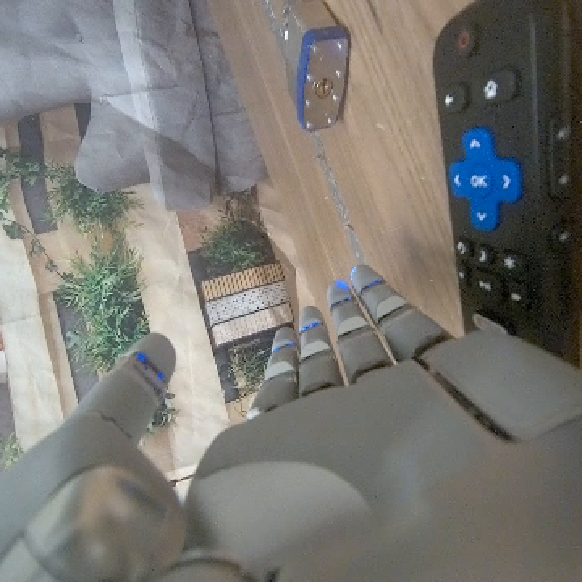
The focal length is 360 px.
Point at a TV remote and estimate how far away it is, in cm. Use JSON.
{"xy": [516, 201], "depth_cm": 10.2}
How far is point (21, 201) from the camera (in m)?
0.489
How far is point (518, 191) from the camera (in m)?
0.100
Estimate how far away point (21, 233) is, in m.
0.491
